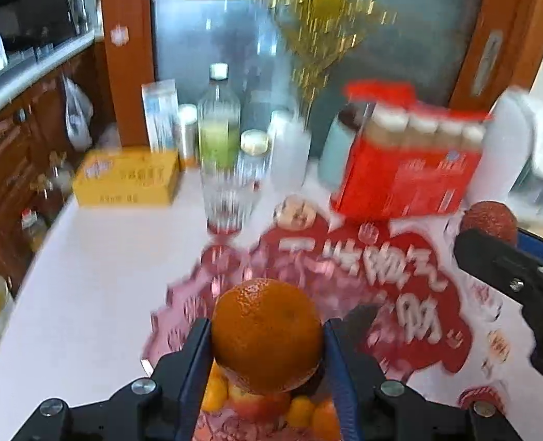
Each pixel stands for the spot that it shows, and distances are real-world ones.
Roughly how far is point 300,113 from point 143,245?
397mm

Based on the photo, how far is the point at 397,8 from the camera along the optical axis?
452 mm

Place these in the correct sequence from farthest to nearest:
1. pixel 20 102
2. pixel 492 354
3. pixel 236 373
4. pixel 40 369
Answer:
pixel 20 102 > pixel 492 354 > pixel 40 369 > pixel 236 373

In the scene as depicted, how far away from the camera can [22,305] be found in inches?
13.78

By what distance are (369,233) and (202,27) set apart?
47.1 cm

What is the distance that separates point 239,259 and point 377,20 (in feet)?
1.58

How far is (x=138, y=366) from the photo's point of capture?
0.33 metres

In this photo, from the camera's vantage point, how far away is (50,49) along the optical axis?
1295mm

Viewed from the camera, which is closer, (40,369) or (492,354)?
(40,369)

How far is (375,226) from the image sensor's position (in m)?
0.53

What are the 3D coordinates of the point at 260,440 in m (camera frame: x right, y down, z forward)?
(-0.009, 0.217, 0.261)

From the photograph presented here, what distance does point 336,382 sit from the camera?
0.09 m

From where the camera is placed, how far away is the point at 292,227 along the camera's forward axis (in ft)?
1.68

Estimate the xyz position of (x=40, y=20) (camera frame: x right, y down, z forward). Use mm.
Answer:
(-1295, -1192, 1185)

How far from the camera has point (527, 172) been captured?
0.43 meters

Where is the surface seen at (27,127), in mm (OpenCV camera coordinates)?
(-1110, -456, 1104)

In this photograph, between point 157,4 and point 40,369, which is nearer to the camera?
point 40,369

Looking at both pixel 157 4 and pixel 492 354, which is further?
pixel 157 4

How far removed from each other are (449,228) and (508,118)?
25.1 cm

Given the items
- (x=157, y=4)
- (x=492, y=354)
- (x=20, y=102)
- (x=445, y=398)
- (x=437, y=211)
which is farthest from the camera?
(x=20, y=102)

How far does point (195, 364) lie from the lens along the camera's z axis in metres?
0.08

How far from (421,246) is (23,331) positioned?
0.65 meters
